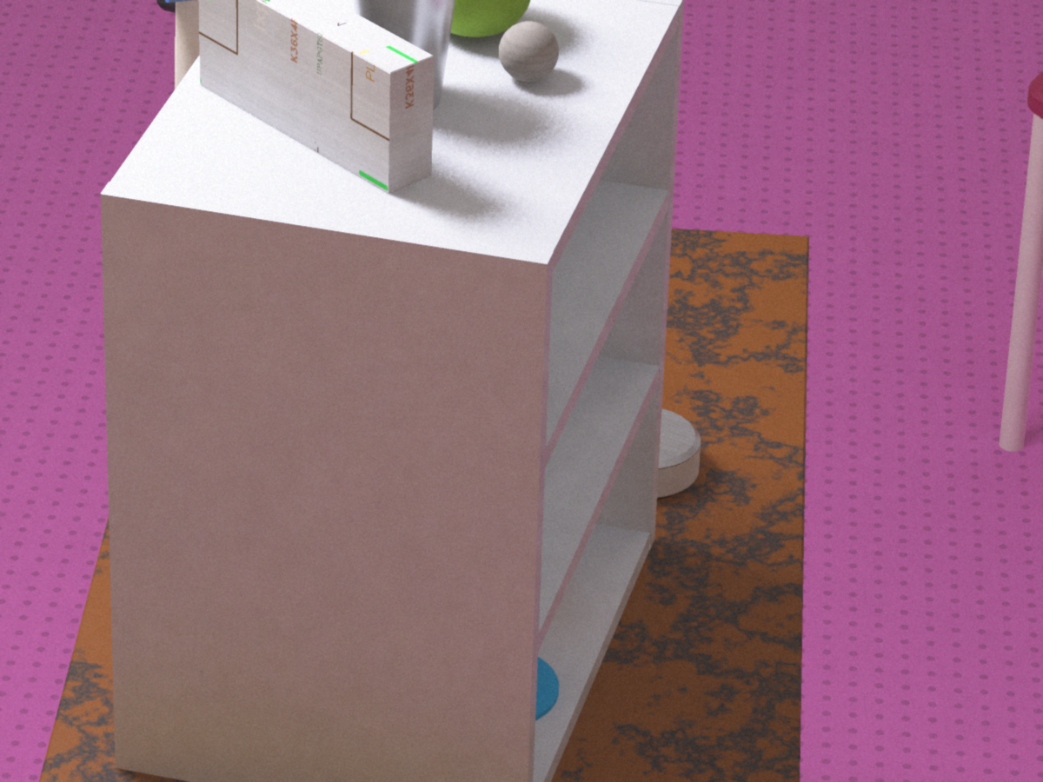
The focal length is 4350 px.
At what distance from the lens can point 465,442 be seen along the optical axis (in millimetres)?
2756

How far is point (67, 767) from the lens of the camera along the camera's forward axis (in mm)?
2968

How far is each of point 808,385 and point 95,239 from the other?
908 millimetres

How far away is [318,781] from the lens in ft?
9.612

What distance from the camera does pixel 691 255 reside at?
3579 mm

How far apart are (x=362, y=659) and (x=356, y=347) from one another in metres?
0.240

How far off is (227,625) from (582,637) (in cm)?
31.7

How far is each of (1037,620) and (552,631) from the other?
1.688 meters

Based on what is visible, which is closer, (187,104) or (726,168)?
(187,104)

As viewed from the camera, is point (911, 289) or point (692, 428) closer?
point (692, 428)

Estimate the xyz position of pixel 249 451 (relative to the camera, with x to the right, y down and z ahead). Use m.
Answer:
(-0.175, 0.039, 2.803)

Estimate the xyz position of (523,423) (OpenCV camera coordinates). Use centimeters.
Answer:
(0.1, 2.1, 273.7)

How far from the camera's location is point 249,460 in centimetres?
280.7

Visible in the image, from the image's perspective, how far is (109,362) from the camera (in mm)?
2795

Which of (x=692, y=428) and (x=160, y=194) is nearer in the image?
(x=160, y=194)

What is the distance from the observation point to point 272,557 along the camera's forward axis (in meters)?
2.842

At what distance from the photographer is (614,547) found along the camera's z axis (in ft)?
10.452
